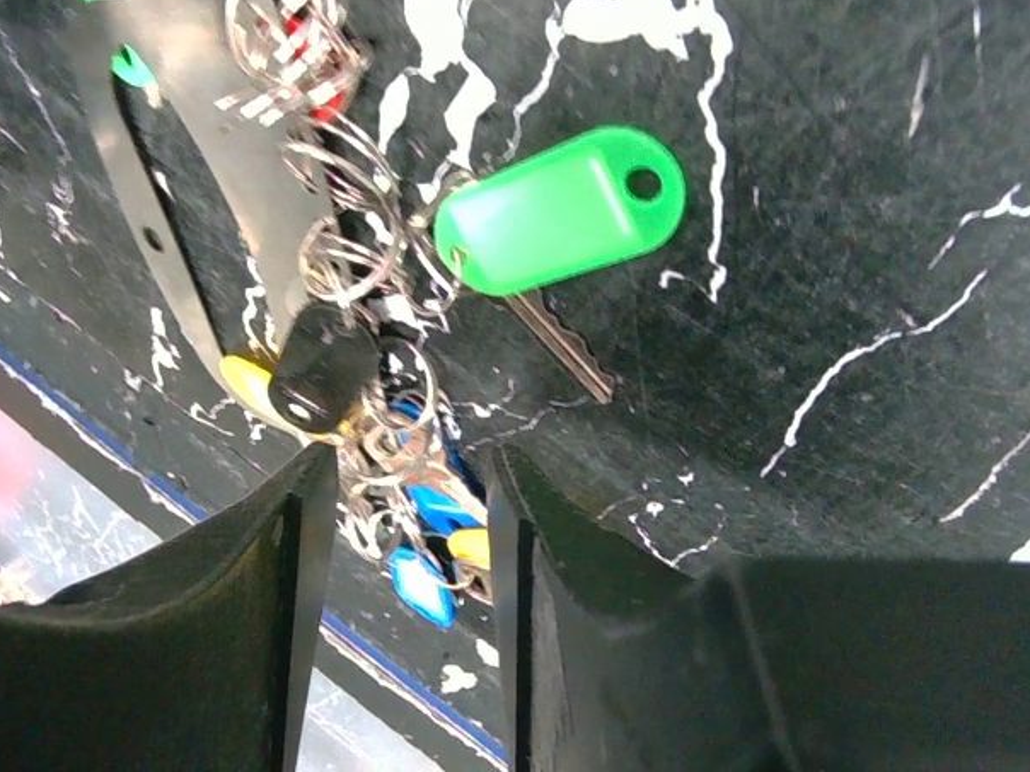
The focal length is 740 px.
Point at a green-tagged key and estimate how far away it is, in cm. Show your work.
Location: (578, 208)
Opposite edges: (535, 157), (585, 271)
Size in pixels = sqrt((585 - 535)^2 + (271 - 157)^2) = 124 px
Real size: about 2.2 cm
Distance = focal length * real size / size in pixels = 740 * 2.2 / 124 = 13.1 cm
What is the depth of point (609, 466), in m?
0.162
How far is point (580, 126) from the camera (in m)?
0.120
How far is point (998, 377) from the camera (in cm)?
10.7
